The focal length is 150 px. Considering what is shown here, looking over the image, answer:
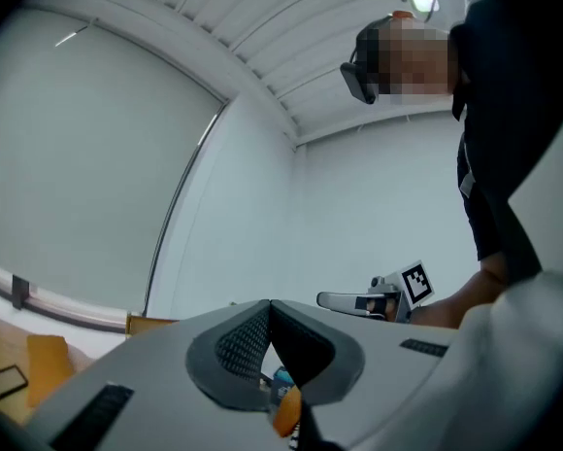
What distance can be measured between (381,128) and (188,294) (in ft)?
7.50

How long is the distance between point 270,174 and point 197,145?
0.71 meters

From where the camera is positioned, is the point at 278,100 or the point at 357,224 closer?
the point at 357,224

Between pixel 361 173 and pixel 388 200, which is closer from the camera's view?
pixel 388 200

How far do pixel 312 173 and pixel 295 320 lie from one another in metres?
1.71

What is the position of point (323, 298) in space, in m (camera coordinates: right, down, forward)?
(0.071, 0.121, 0.225)

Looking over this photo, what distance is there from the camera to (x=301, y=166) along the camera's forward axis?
1.69 m

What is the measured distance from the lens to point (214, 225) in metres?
0.93

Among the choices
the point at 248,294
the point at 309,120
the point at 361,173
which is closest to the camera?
the point at 248,294

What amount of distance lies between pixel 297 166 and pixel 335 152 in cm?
47.2

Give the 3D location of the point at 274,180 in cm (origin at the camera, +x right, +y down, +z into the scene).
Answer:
(-7.1, -45.9, 145.1)

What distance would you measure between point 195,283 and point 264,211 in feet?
2.69

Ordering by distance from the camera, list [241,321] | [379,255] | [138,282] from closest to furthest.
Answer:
1. [241,321]
2. [138,282]
3. [379,255]

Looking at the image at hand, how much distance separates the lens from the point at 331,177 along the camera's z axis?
1456mm

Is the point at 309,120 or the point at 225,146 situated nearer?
the point at 225,146

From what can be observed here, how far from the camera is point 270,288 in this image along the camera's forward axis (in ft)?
4.34

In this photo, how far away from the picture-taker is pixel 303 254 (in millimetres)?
1341

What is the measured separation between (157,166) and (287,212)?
4.129ft

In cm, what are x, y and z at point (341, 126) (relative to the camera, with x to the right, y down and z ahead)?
(67.8, -109.9, 142.1)

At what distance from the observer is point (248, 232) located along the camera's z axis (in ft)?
3.85

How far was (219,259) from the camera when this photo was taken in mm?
952

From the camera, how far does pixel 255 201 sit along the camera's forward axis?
1242 mm

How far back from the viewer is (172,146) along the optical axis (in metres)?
0.81
